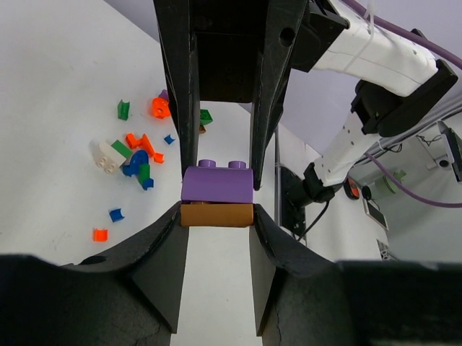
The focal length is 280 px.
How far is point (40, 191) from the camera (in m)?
0.369
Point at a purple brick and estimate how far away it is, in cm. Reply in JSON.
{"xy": [217, 185], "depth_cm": 12.8}
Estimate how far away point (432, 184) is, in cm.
112.4
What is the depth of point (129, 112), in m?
0.536
